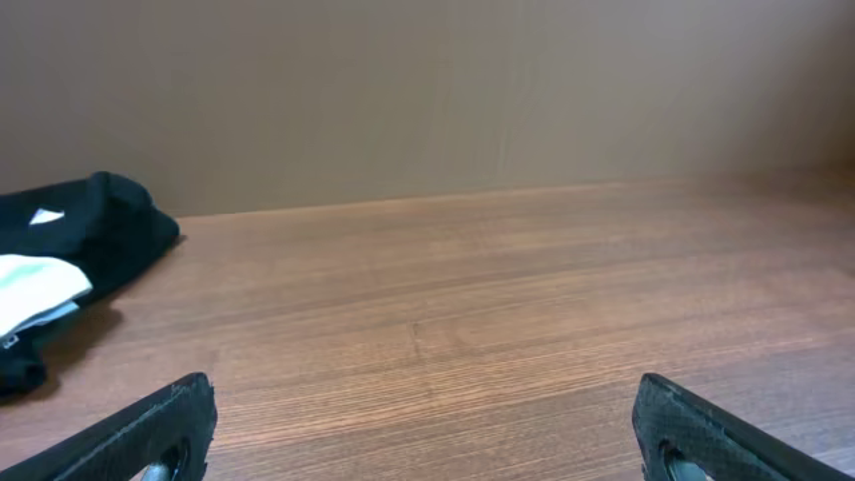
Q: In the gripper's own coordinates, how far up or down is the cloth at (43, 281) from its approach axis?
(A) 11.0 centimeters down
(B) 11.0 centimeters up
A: A
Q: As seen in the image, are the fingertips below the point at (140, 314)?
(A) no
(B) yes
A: B
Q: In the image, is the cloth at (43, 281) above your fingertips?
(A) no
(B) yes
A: B
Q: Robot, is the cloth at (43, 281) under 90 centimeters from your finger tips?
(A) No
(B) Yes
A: B
